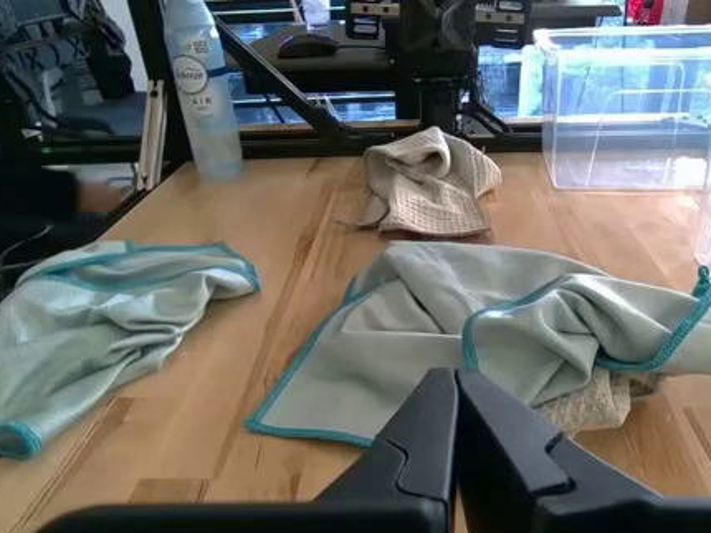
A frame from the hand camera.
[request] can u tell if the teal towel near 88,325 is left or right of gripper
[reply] Left.
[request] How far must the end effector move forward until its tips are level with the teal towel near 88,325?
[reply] Approx. 245 mm.
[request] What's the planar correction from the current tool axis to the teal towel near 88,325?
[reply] Left by 236 mm, down by 93 mm.
